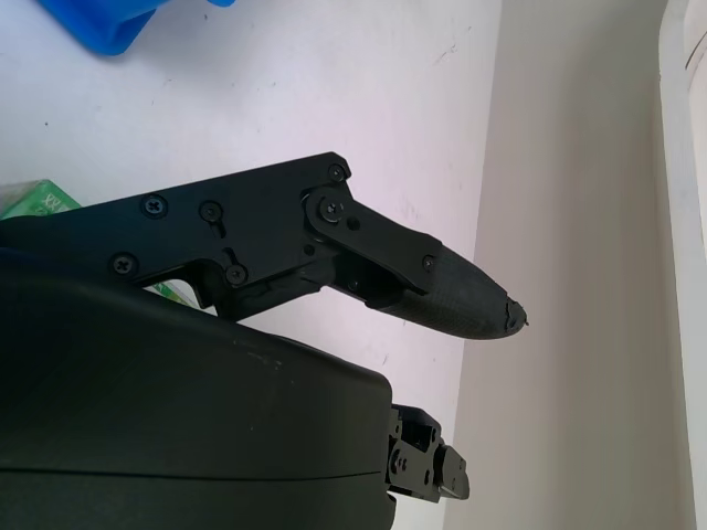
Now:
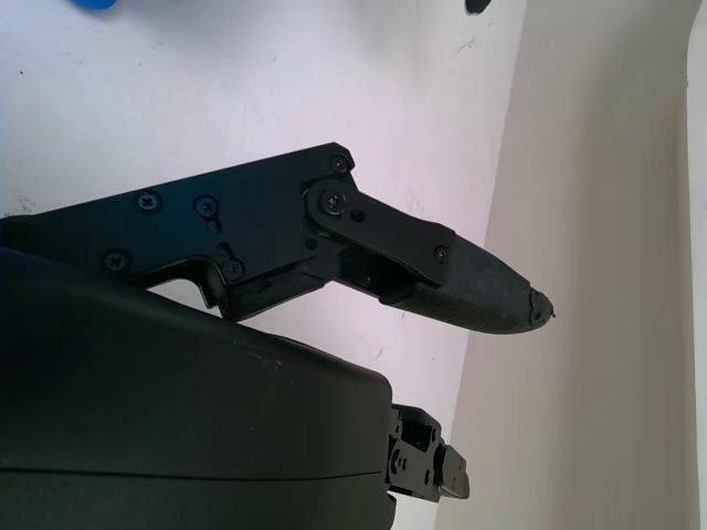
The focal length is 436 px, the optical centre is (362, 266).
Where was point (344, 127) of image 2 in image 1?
[340, 142]
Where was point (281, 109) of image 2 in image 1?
[281, 131]
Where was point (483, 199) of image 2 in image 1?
[472, 199]
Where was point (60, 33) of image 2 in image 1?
[78, 81]
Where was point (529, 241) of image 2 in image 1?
[519, 237]
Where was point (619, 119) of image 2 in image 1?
[597, 114]
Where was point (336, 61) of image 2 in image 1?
[329, 79]
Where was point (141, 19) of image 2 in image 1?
[150, 58]
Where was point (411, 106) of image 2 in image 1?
[400, 115]
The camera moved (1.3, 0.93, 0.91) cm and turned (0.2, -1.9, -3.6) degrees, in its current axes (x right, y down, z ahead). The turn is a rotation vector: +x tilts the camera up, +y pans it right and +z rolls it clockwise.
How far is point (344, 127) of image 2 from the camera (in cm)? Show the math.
Same point in image 1: (340, 142)
Lens distortion: small
With the camera's turn undone = (340, 142) rotated by (-0.2, 1.9, 3.6) degrees = (362, 143)
Parallax in x = 362 - 344 = 18 px
Pixels from centre = 362 - 362 = 0 px
Depth = (focal length * move right - pixels from centre * move ahead) / parallax = (436 * 1.3 - 0 * 0.91) / 18 = (566.8 - 0) / 18 = 566.8 / 18 = 31.5 cm
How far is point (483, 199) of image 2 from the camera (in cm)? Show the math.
Same point in image 1: (472, 199)
Lens distortion: small
With the camera's turn undone = (472, 199) rotated by (-0.2, 1.9, 3.6) degrees = (491, 208)
Parallax in y = 208 - 199 = 9 px, too small to triangulate
Depth ≈ 55.5 cm
